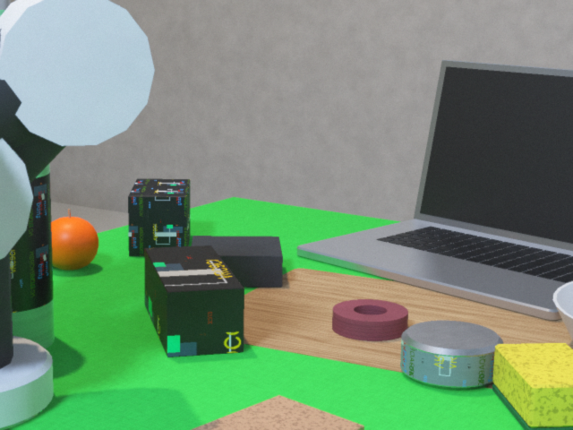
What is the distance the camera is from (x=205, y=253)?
106.7 centimetres

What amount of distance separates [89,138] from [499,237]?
0.728 meters

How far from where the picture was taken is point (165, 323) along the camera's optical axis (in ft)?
3.123

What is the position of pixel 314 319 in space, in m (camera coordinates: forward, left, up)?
(1.060, -0.028, -0.102)

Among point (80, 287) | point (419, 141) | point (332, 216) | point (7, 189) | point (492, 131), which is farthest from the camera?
point (419, 141)

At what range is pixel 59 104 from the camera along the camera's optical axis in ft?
2.483

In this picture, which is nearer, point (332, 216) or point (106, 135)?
point (106, 135)

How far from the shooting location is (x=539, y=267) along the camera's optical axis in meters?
1.221

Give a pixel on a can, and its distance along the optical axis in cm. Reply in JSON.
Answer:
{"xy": [449, 355], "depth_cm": 87.2}

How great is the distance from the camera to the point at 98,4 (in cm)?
75.1

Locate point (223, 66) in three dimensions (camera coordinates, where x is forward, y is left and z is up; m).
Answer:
(4.309, 0.251, 0.590)

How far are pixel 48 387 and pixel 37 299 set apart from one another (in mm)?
137

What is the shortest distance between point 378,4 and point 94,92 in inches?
128.97

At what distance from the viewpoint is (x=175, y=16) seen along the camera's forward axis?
4.382 meters

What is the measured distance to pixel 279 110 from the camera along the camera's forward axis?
13.831 feet

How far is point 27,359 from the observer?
32.82 inches

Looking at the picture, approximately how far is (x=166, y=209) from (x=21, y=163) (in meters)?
0.522

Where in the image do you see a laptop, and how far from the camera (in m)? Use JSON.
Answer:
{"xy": [483, 194], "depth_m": 1.394}

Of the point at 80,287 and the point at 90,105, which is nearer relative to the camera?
the point at 90,105
